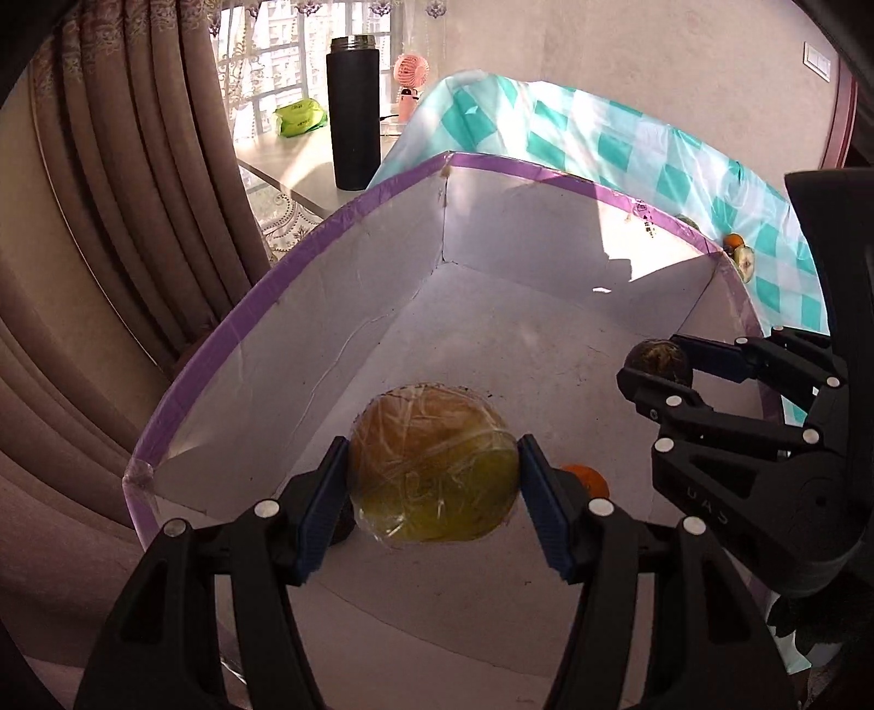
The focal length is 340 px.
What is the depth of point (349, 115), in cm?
32.6
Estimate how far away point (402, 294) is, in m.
0.279
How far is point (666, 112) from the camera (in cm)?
59.0
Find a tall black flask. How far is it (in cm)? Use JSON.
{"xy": [354, 111], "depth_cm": 32.3}
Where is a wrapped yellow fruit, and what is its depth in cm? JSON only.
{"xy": [433, 463], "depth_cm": 9.2}
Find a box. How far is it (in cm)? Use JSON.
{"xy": [306, 256], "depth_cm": 16.6}
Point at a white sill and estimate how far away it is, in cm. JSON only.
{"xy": [289, 163], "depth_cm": 50.6}
